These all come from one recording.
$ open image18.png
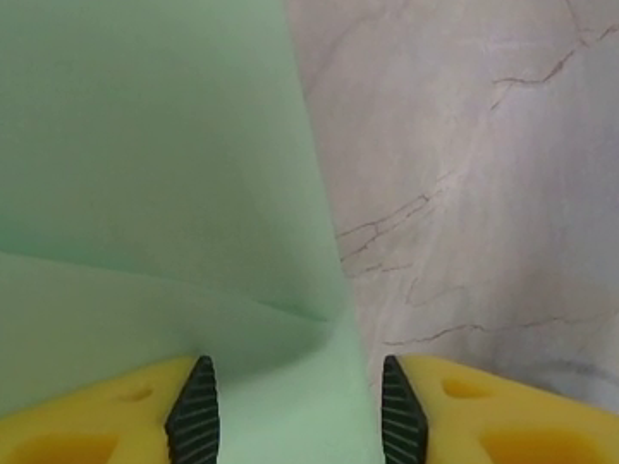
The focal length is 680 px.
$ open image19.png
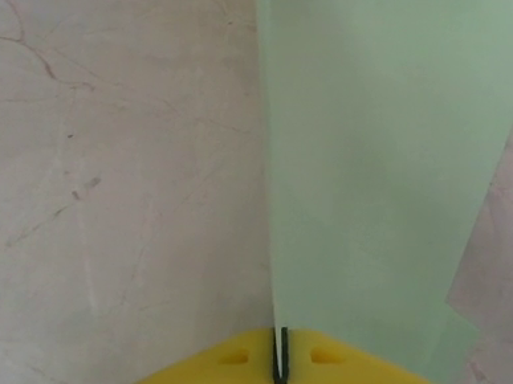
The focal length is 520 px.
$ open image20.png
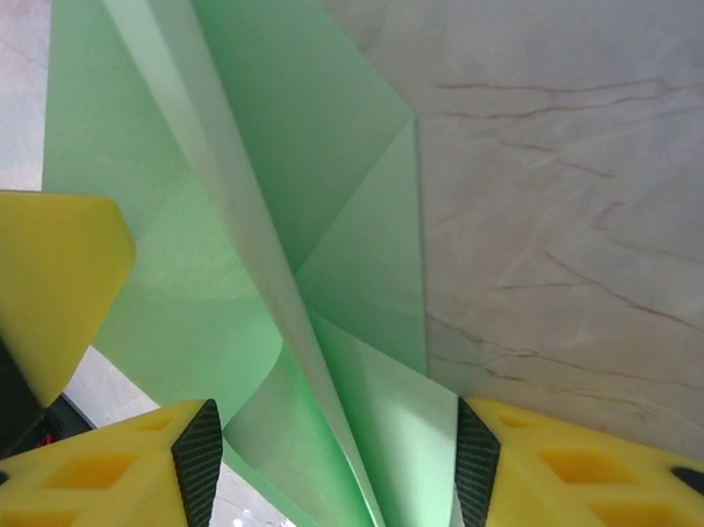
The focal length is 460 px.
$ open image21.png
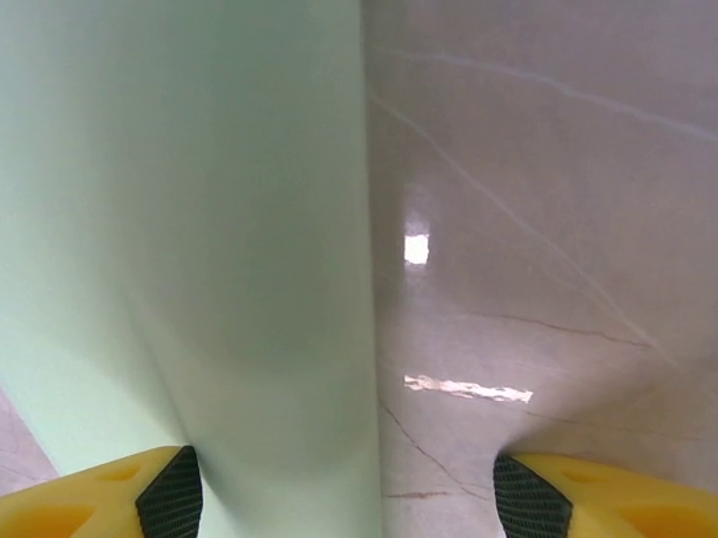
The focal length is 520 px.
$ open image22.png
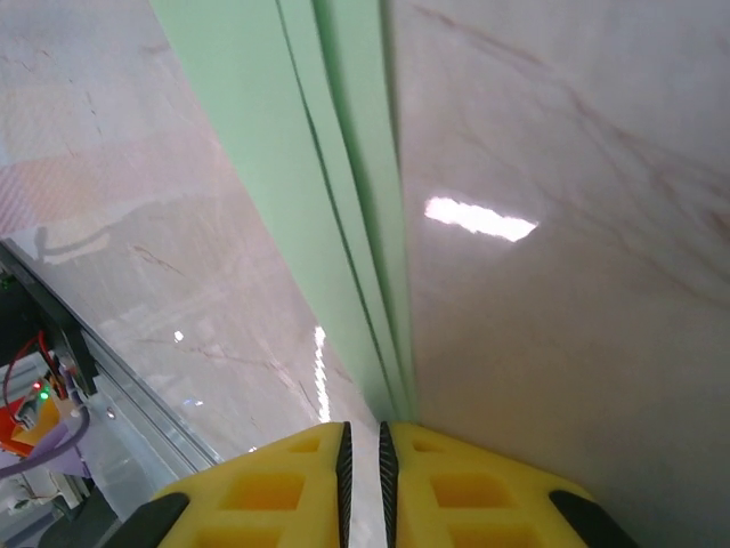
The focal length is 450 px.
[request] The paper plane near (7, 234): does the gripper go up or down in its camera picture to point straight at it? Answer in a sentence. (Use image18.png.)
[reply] For the jaws to point directly at the paper plane near (7, 234), the camera frame direction is up.
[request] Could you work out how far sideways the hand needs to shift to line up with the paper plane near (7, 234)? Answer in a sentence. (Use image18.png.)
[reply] Centering the tool tip on the paper plane near (7, 234) calls for a sideways translation of 3.1cm left.
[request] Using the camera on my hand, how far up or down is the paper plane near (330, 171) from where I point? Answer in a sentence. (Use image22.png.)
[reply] Viewed through the wrist-mounted camera, the paper plane near (330, 171) is displaced vertically from the gripper's boresight by 5.5cm up.
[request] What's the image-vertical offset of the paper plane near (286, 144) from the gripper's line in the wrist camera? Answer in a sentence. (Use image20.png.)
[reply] To line the gripper up with the paper plane near (286, 144) in its own frame, it must move 5.0cm up.
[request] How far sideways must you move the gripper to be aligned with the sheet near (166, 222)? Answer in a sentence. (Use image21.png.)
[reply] With respect to the gripper tips, the lateral displacement of the sheet near (166, 222) is 2.7cm left.
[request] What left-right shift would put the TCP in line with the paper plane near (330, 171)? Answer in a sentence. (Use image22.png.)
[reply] With respect to the gripper tips, the lateral displacement of the paper plane near (330, 171) is 0.6cm left.
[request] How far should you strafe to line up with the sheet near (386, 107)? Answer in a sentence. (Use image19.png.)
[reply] Relative to the jaws, the side-to-side position of the sheet near (386, 107) is 2.6cm right.
